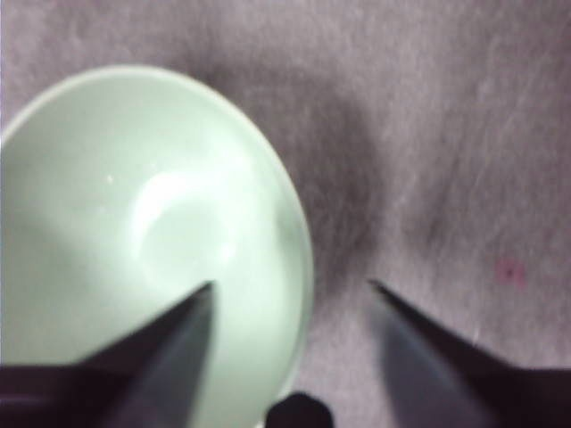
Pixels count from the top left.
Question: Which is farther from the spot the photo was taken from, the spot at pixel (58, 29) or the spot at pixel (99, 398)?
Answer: spot at pixel (58, 29)

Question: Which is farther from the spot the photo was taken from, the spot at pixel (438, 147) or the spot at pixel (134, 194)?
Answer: spot at pixel (134, 194)

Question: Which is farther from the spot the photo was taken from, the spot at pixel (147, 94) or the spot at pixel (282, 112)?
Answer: spot at pixel (282, 112)

